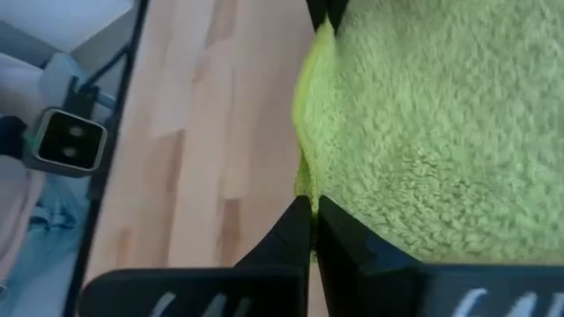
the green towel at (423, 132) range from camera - 4.4 in
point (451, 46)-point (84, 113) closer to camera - point (451, 46)
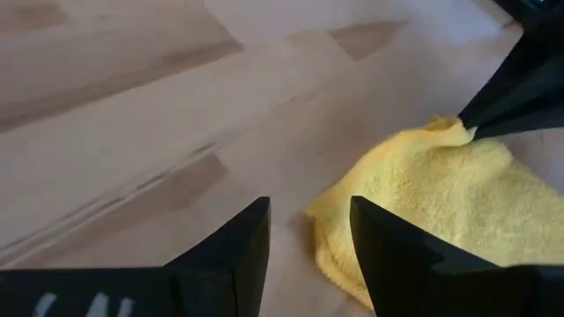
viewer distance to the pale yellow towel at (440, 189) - 6.2 in
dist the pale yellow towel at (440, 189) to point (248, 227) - 4.9 in
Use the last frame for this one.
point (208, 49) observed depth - 6.3 in
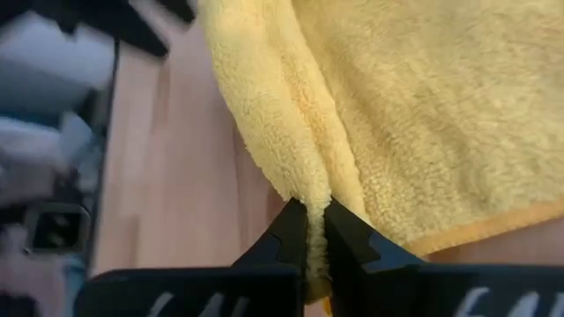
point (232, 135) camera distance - 6.5 in
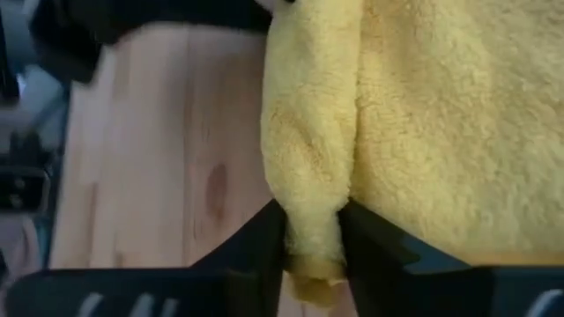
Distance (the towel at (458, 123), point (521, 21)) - 1.3 in
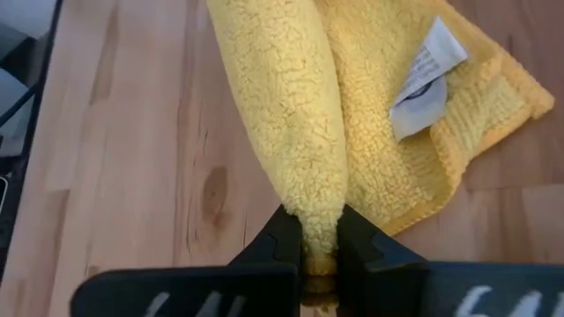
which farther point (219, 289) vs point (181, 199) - point (181, 199)
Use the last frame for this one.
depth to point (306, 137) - 3.7 in
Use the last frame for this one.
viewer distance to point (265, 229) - 3.1 in
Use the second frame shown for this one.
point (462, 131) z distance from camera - 6.3 in
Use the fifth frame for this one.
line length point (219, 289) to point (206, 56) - 5.9 in
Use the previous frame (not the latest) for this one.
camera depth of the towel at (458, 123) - 3.4 in
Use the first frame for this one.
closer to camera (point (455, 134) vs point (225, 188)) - point (455, 134)
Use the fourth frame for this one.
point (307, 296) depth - 3.8 in
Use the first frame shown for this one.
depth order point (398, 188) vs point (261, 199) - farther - point (261, 199)
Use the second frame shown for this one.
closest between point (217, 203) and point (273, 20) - point (217, 203)
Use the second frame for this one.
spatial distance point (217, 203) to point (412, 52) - 8.8 in
